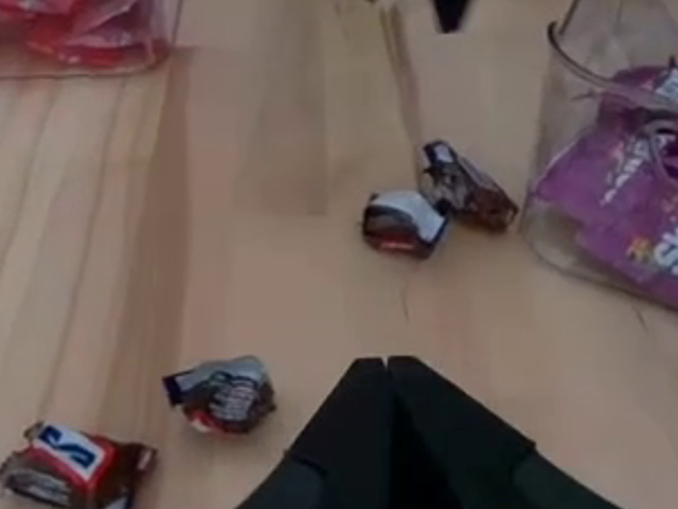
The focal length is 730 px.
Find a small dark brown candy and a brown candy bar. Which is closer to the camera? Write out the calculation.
Small dark brown candy: pixel (221, 393), depth ≈ 26.6 cm
Brown candy bar: pixel (467, 194), depth ≈ 34.8 cm
Depths: 26.6 < 34.8
Closer: small dark brown candy
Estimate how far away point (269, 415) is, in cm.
28.4
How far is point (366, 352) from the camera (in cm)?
30.4
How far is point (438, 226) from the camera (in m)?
0.34
